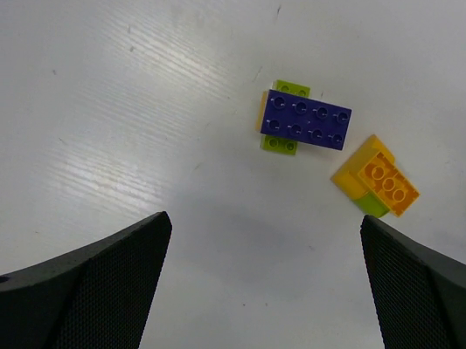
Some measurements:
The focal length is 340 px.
Please estimate how far the orange-yellow brick at (384, 181) lies ahead of the gripper tips along its pointing axis. No need to be exact.
Looks like 12 cm.
Relative to the gripper, how far over to the left or right is the orange-yellow brick at (384, 181)? No need to be exact.
Maybe 10 cm right.
the depth at the blue-purple brick at (305, 119)? No need to be exact.
It's 24 cm away.
Identify whether the blue-purple brick at (305, 119) is left or right of the gripper in the image.
Right, that's it.
